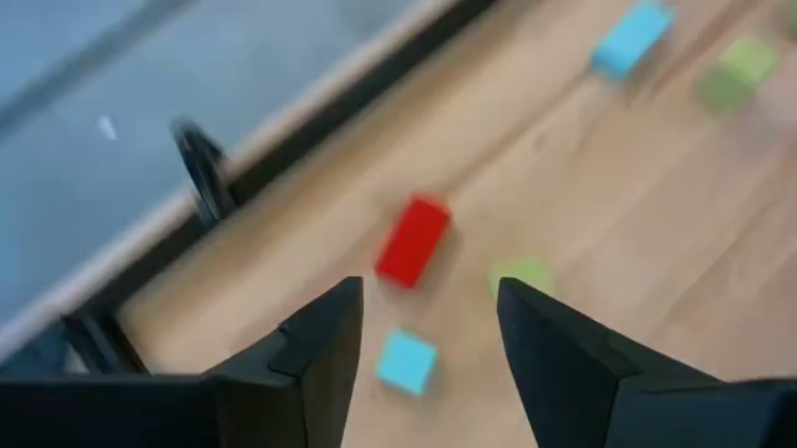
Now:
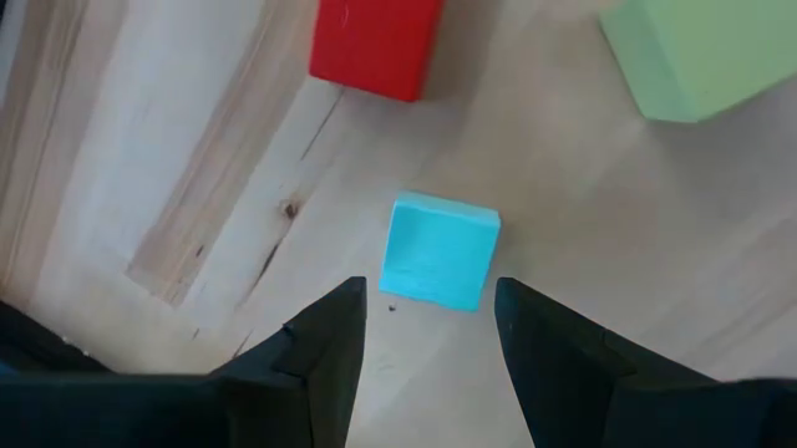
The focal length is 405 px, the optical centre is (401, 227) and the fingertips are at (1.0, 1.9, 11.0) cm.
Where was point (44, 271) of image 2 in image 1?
[174, 342]
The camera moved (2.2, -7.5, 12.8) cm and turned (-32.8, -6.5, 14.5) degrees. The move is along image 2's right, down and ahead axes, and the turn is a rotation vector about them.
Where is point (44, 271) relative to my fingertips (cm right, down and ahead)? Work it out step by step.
Match in image 1: (174, 342)
Lens distortion: small
With the camera's turn undone = (174, 342) rotated by (32.8, 6.5, -14.5) degrees = (241, 151)
Shift in x = 241 - 44 = 197 px
Pixels from centre = 241 - 401 = -160 px
Depth = (focal length * move right - pixels from centre * move ahead) / shift = (405 * 2.2 - (-160) * 12.8) / 197 = (891 - (-2048)) / 197 = 2939 / 197 = 14.9 cm
Right of the camera ≈ -13.3 cm
Down from the camera ≈ 1.6 cm
From the fingertips = (right, down, depth) - fingertips = (-13.3, 1.6, 14.9) - (1.0, 1.9, 11.0) = (-14.3, -0.3, 3.9) cm
Would closing now pinch that exact spot? no
